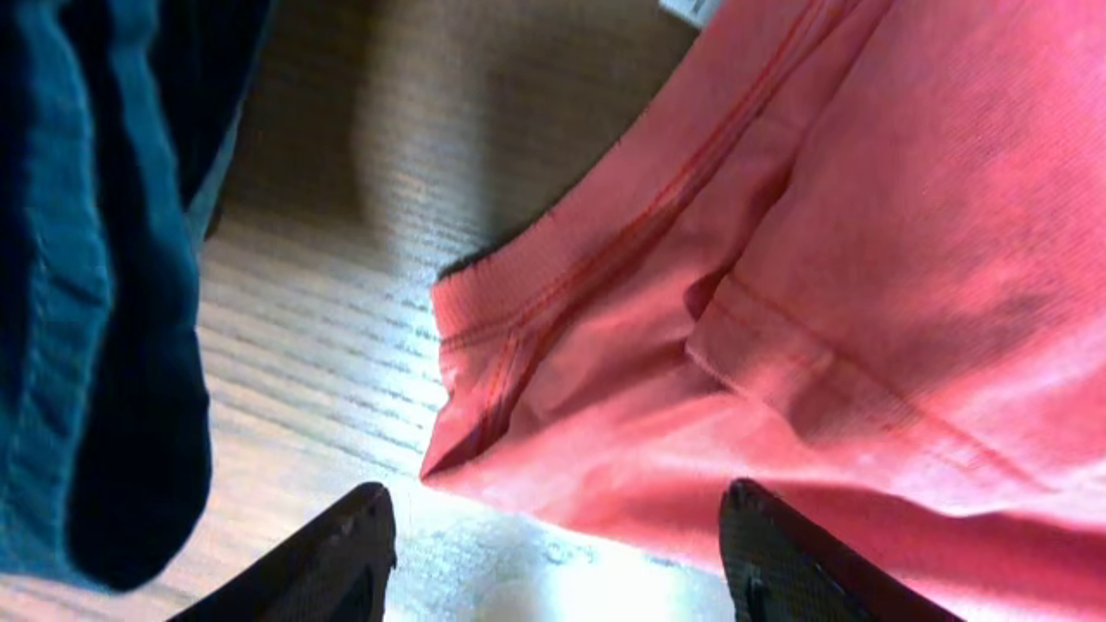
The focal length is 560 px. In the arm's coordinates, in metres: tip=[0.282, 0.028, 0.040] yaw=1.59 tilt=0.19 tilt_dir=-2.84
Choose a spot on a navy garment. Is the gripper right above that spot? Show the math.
Navy garment: at (106, 446)
Going straight down, the gripper lands at: (561, 427)
Offset right in the image ≈ -0.063 m
Offset up in the image ≈ 0.018 m, after correcting for the viewing angle (in raw pixels, the point is below the landing spot)
Image right, in the arm's axes = (cos(yaw), sin(yaw)) = (cos(1.59), sin(1.59)) = (-0.019, 1.000)
Image up, in the arm's axes = (-sin(yaw), cos(yaw)) = (-1.000, -0.019)
Move = offset right × image right + offset up × image up = -0.063 × (-0.019, 1.000) + 0.018 × (-1.000, -0.019) = (-0.017, -0.063) m
New position = tip + move = (0.282, 0.028) + (-0.017, -0.063) = (0.265, -0.035) m
Distance to move = √((-0.017)² + (-0.063)²) = 0.065 m
Lined up (within 0.02 m)? 0.065 ≥ 0.02, so no
